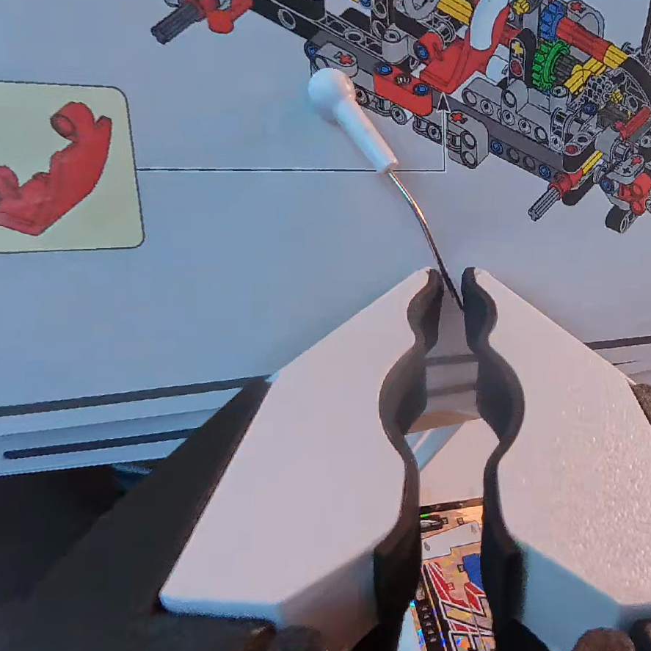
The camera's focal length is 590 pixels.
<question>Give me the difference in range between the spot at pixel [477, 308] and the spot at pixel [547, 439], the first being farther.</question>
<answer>The spot at pixel [477, 308] is farther by 1.6 inches.</answer>
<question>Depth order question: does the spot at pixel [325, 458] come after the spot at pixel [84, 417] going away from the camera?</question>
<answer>No.</answer>
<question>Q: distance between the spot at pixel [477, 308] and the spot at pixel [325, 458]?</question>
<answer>Straight line: 2.1 inches.</answer>
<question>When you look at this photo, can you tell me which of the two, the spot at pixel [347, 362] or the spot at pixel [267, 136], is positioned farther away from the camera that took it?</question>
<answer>The spot at pixel [267, 136] is the more distant one.</answer>
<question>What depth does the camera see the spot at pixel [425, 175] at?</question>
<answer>The spot at pixel [425, 175] sits about 5.7 inches away.</answer>
